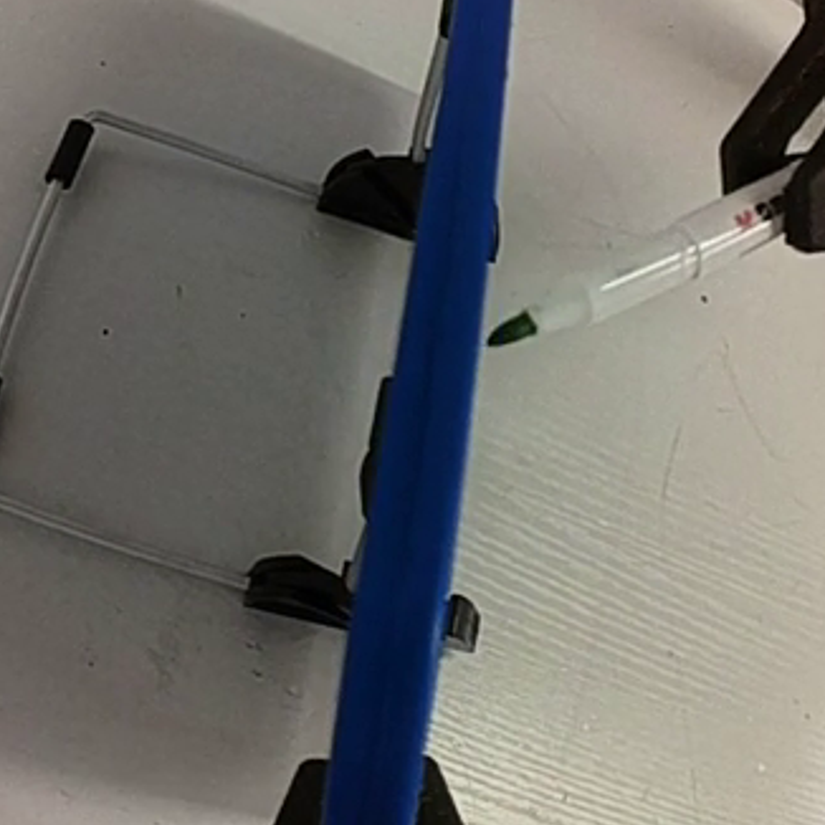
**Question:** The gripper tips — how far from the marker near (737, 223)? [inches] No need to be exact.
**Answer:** 4 inches

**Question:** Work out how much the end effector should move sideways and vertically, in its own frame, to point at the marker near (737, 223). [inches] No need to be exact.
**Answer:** 2 inches right and 2 inches up

